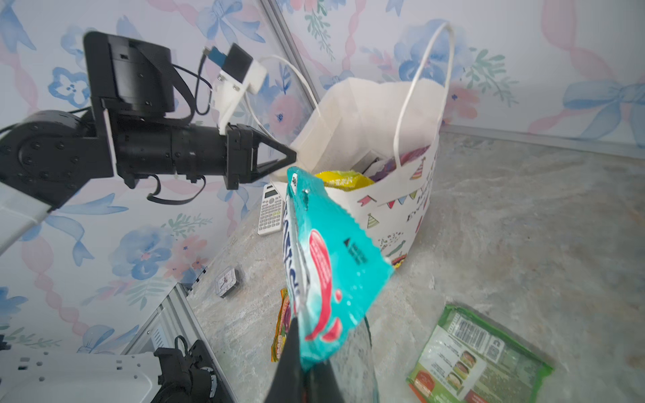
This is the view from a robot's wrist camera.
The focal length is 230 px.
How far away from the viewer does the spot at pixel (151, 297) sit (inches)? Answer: 26.1
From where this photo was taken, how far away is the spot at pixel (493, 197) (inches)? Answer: 16.5
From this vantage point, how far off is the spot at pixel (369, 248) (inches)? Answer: 2.6
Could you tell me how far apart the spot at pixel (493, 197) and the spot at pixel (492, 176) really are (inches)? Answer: 1.8
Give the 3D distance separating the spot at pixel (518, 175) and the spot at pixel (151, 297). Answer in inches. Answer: 36.8
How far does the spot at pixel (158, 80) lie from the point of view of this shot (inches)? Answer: 8.8
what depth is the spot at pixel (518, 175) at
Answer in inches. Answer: 16.4
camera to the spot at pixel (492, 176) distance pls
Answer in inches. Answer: 17.2
